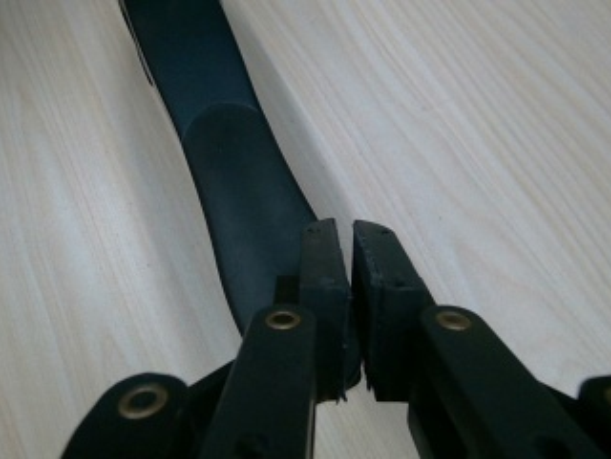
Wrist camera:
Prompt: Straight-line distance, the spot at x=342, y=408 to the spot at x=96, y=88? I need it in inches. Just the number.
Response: 8.7

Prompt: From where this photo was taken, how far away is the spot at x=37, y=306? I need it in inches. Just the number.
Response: 8.1

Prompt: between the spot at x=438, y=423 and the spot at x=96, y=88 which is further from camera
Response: spot at x=96, y=88

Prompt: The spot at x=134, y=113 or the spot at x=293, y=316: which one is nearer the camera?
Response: spot at x=293, y=316

